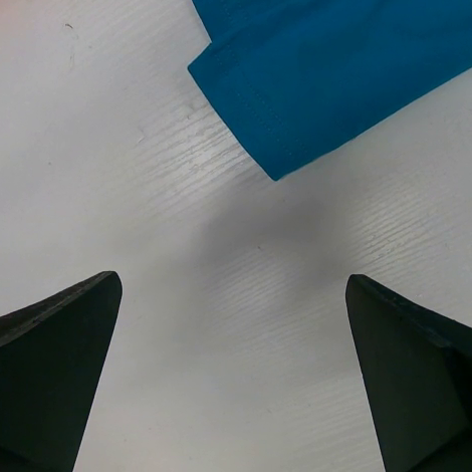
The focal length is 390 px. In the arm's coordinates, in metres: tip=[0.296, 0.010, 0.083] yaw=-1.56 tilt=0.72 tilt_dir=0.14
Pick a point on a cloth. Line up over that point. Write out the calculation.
Cloth: pixel (301, 69)
Spot straight below the gripper: (251, 247)
Gap right in the picture ≈ 0.026 m
Gap up in the picture ≈ 0.089 m
Picture right, in the arm's axes = (cos(yaw), sin(yaw)) = (cos(-1.56), sin(-1.56)) = (0.011, -1.000)
Picture up, in the arm's axes = (-sin(yaw), cos(yaw)) = (1.000, 0.011)
Move = gap right × picture right + gap up × picture up = 0.026 × (0.011, -1.000) + 0.089 × (1.000, 0.011) = (0.089, -0.025) m
Goal = tip + move = (0.296, 0.010) + (0.089, -0.025) = (0.385, -0.015) m
Distance to move = √(0.089² + (-0.025)²) = 0.092 m
Already lined up (within 0.02 m)? 0.092 ≥ 0.02, so no
